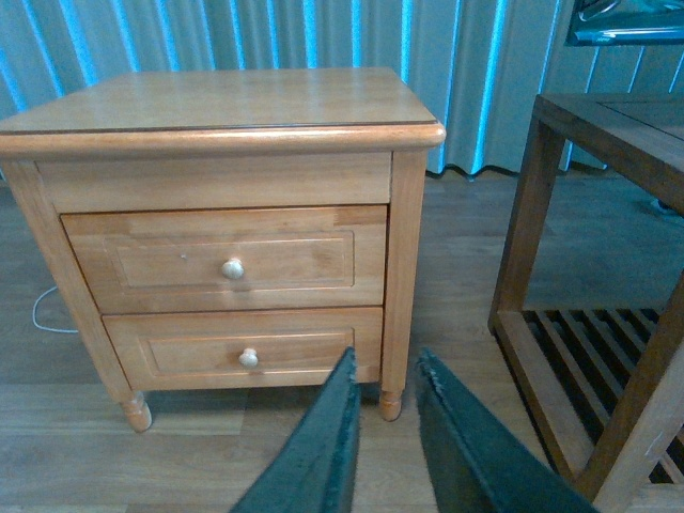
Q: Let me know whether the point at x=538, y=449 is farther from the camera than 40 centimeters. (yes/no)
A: yes
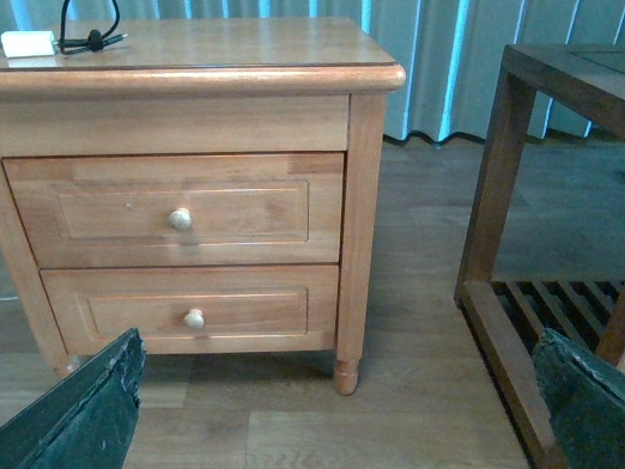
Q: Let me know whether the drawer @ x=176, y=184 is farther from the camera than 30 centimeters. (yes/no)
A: yes
